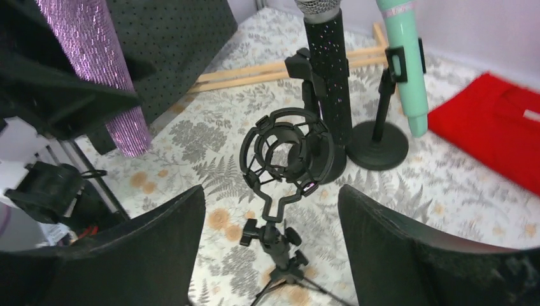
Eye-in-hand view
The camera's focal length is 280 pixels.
the glittery purple microphone @ x=79, y=20 left/right of gripper	left
the mint-green microphone @ x=404, y=41 forward distance from tips along the approach axis (mm)	241
sideways alignment to the tripod stand @ x=276, y=242 (mm)	right by 5
approach-axis distance from the fingertips to the black microphone @ x=323, y=20 (mm)	189
camera depth of the tripod stand @ x=276, y=242 (mm)	259
range to the glittery purple microphone @ x=79, y=20 (mm)	189
sideways offset of the black microphone @ x=323, y=20 from fingertips (mm)	right by 50
